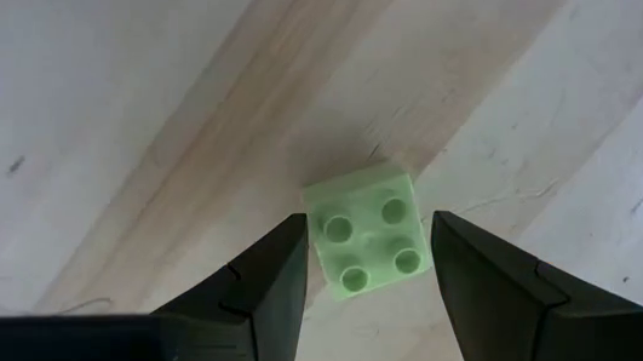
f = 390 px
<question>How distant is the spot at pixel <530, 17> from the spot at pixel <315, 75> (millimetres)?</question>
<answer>Approx. 73 mm</answer>
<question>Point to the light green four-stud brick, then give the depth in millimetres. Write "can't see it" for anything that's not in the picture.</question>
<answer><367, 246>, 113 mm</answer>
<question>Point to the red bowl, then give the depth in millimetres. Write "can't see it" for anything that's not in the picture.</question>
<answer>can't see it</answer>
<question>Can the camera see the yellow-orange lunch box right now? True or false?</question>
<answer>False</answer>
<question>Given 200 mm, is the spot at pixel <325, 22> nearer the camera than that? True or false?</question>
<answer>True</answer>
